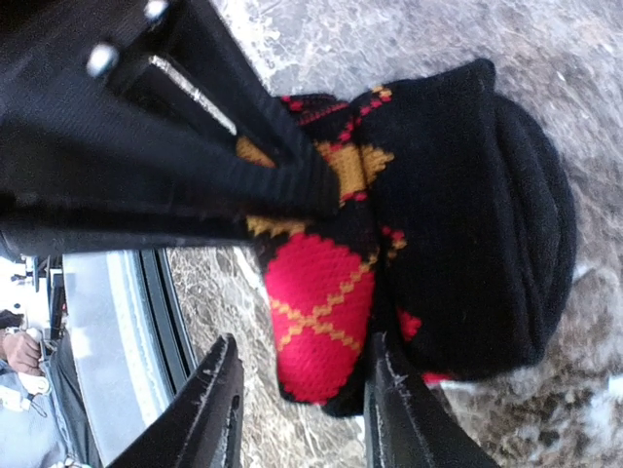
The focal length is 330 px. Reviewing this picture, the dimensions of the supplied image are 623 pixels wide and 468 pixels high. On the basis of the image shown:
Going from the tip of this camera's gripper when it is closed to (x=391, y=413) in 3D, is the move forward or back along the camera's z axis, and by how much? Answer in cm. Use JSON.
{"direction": "back", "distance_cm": 2.5}

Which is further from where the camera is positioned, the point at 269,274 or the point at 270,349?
the point at 270,349

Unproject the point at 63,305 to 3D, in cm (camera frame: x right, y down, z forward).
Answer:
(-56.3, 16.7, 64.0)

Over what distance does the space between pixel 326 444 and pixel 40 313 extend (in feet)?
3.032

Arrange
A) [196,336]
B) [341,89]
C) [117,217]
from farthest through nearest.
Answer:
[196,336], [341,89], [117,217]

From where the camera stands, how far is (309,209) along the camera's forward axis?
0.072 metres

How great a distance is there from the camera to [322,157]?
0.267ft

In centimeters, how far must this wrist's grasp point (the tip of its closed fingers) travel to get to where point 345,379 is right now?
1.5

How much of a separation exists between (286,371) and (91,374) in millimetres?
467

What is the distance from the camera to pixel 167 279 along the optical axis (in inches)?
7.78

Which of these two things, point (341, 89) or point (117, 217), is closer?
point (117, 217)

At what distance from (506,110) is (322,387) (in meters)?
0.077

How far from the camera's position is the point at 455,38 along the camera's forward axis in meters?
0.080

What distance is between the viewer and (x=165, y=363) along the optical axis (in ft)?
0.675

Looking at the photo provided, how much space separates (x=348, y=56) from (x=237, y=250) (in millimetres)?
93

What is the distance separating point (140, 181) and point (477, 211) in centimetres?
6.6

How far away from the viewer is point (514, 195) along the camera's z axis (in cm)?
6.4

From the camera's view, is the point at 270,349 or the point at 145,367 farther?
the point at 145,367

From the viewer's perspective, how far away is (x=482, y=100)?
0.065 metres

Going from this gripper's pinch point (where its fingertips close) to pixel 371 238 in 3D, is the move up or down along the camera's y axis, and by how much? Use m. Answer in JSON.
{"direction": "up", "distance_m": 0.029}

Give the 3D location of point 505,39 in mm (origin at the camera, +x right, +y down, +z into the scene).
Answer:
(56, -54, 70)

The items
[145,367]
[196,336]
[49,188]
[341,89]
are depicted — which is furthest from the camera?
[145,367]

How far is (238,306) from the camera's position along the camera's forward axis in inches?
5.76

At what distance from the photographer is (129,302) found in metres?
0.241

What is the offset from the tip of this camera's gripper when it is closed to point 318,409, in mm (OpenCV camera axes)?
(5, 35, 32)

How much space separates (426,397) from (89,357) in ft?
1.604

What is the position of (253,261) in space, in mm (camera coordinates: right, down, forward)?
(-20, 11, 139)
